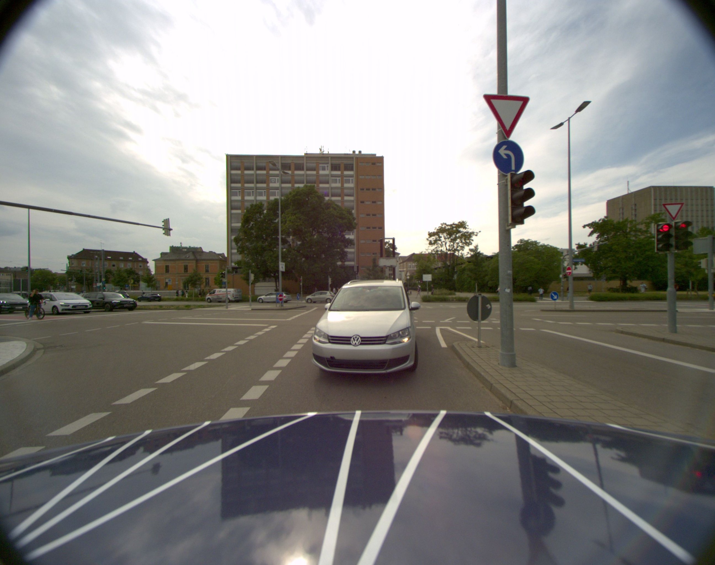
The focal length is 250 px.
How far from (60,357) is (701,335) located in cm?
1897

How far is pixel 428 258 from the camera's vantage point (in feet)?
229

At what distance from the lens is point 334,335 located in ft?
13.5

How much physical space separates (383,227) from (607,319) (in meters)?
60.9

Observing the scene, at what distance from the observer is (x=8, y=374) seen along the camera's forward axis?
5283mm

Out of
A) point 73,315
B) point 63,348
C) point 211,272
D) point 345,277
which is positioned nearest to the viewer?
point 63,348

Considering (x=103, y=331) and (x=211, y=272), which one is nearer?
(x=103, y=331)

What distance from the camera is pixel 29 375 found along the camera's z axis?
535 cm

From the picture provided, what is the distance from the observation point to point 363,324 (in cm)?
427

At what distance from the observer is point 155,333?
9727 millimetres

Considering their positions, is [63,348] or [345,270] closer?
[63,348]

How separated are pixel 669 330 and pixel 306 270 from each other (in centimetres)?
3787

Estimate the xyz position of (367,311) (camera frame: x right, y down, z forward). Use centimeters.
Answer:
(20, 63, 610)

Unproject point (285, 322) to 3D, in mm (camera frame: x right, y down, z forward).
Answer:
(-3550, 1797, 12187)

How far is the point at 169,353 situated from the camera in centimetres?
675

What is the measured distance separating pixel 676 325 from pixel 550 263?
24.8 metres

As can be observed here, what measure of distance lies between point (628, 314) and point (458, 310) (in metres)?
9.13

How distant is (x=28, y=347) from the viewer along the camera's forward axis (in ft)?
24.7

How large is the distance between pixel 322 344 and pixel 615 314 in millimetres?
18519

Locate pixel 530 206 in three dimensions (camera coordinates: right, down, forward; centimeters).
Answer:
(264, -121, 388)

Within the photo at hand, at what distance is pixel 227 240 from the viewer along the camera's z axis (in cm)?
6787

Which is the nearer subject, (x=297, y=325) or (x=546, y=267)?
(x=297, y=325)

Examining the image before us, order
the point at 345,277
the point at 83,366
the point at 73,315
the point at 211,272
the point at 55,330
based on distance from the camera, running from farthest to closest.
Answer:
the point at 211,272 → the point at 345,277 → the point at 73,315 → the point at 55,330 → the point at 83,366
